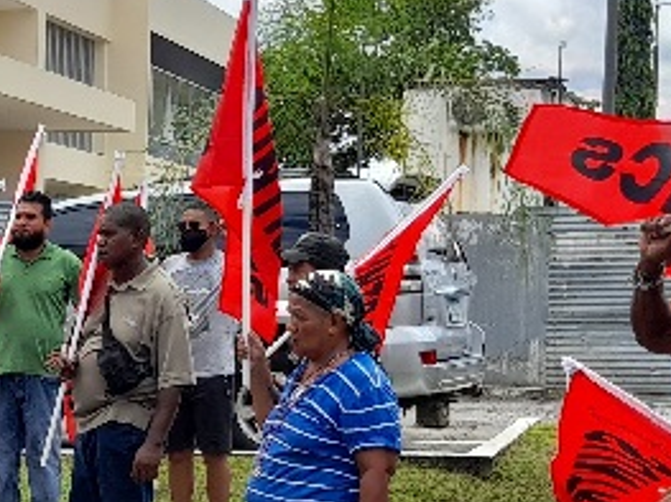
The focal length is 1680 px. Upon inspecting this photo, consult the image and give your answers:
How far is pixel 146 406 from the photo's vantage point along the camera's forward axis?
22.6ft

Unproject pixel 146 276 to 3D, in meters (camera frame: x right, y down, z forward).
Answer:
(-0.79, 0.11, 7.03)

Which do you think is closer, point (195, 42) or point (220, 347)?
point (220, 347)

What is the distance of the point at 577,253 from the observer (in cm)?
1942

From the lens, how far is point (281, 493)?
16.5 ft

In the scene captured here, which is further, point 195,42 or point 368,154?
point 195,42

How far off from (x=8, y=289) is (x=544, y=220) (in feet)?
39.0

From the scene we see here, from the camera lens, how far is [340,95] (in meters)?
13.2

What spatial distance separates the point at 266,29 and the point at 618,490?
8421 mm

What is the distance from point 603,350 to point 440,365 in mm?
7057

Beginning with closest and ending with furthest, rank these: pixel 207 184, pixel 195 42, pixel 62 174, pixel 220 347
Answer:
pixel 207 184 → pixel 220 347 → pixel 62 174 → pixel 195 42

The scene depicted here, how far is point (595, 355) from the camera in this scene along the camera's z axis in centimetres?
1931

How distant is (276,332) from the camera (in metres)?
8.72

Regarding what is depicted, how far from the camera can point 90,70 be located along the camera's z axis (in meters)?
46.7

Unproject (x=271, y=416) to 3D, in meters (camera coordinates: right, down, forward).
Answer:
(-0.20, 0.52, 5.19)

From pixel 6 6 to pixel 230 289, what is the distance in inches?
1391

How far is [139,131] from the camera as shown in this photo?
4781 centimetres

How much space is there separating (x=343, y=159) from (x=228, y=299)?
31.0 feet

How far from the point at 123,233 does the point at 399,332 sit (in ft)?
18.9

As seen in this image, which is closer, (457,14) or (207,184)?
(207,184)

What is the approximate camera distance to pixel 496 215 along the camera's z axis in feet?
64.4

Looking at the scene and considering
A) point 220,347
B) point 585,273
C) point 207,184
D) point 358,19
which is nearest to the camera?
point 207,184

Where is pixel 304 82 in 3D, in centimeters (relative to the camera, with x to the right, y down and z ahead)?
(-26, -138, 1389)
